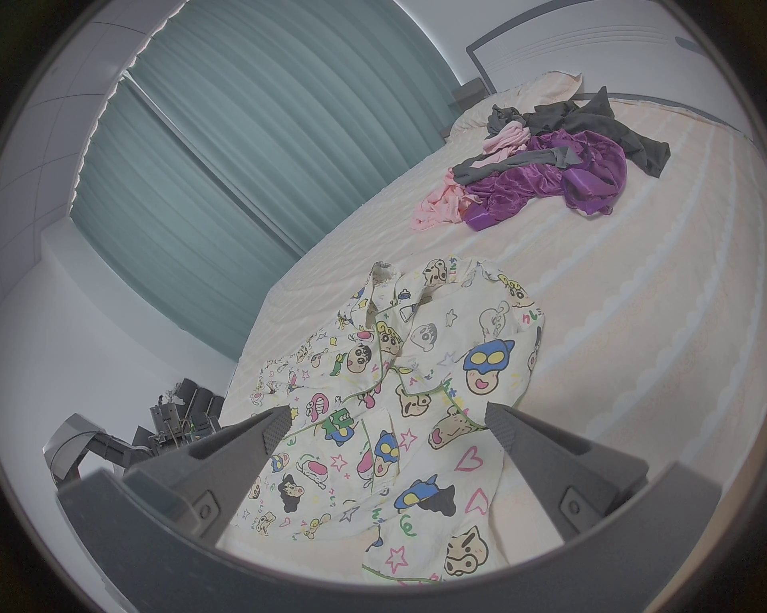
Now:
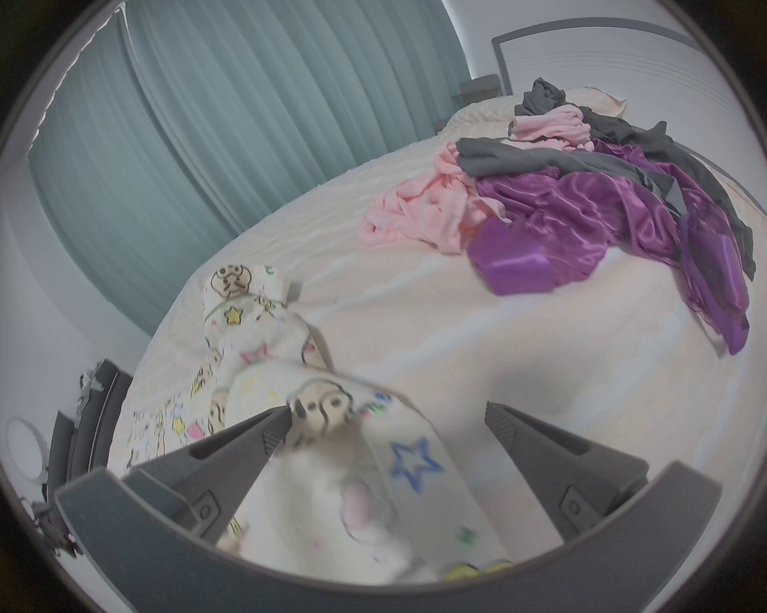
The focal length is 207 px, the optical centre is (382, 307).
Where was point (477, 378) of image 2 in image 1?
[471, 255]
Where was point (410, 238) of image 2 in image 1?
[439, 221]
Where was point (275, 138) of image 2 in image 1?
[315, 173]
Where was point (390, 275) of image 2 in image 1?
[434, 238]
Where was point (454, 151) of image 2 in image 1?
[452, 173]
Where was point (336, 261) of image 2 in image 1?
[405, 241]
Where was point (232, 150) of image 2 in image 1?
[282, 188]
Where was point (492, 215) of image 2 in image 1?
[473, 201]
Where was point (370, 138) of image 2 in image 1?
[391, 157]
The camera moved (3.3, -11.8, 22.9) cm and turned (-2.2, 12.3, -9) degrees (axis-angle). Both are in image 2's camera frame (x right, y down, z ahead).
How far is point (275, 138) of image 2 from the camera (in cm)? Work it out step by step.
Match in image 1: (315, 173)
Lens distortion: too large to triangulate
Estimated depth ≈ 85.6 cm
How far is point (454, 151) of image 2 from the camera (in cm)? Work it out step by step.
Match in image 1: (452, 173)
Lens distortion: too large to triangulate
Estimated depth ≈ 21.7 cm
